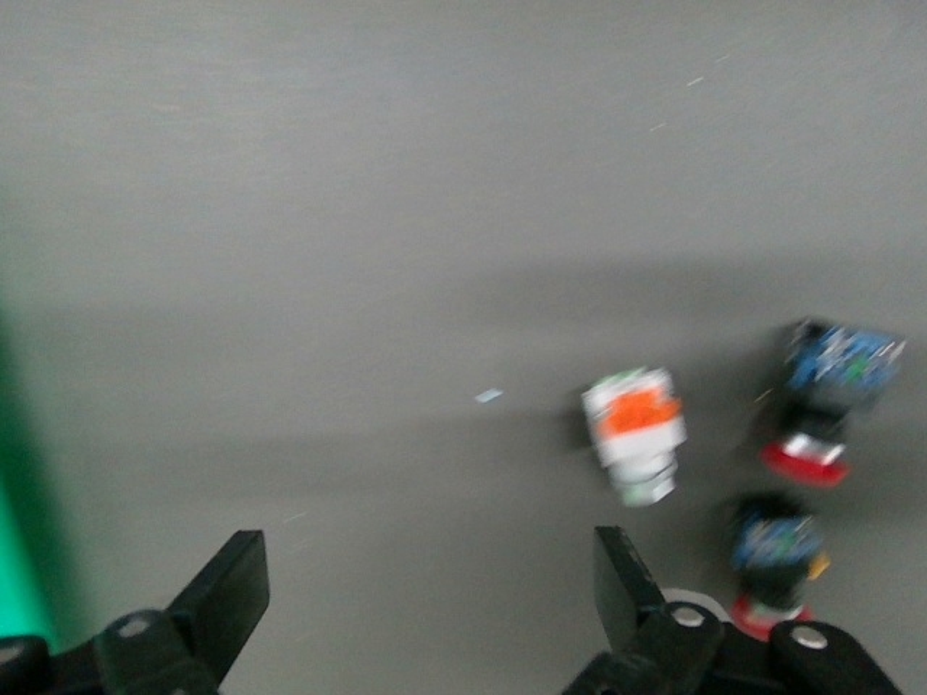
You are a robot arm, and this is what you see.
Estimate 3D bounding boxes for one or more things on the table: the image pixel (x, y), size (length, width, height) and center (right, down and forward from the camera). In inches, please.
1. white orange bottle: [636, 424], [2.8, 1.9, 1.0], [3.7, 1.9, 11.4] in

